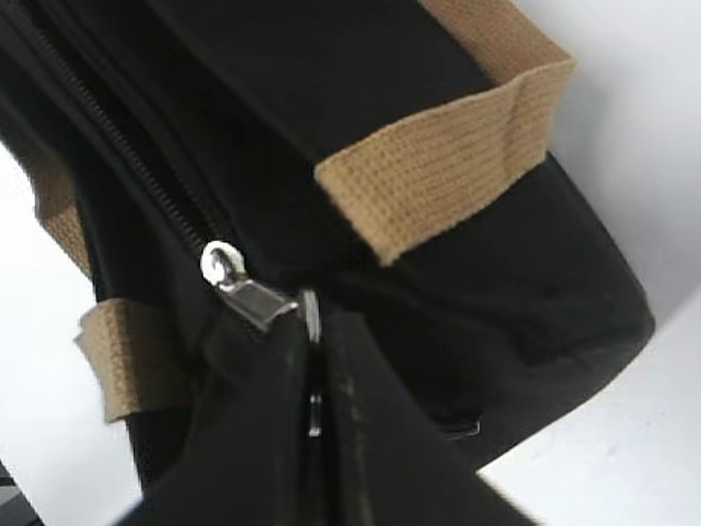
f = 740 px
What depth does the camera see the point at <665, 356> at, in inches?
The point at <665, 356> sits about 11.4 in away.
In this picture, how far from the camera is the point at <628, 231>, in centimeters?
Looks like 29.4 cm.
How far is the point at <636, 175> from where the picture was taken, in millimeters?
Close to 292 mm.
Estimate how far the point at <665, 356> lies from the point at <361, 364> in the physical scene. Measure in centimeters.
Roughly 22.4 cm.
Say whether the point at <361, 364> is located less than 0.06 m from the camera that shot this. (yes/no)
No
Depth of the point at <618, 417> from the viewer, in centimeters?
Somewhere near 29.7 cm.
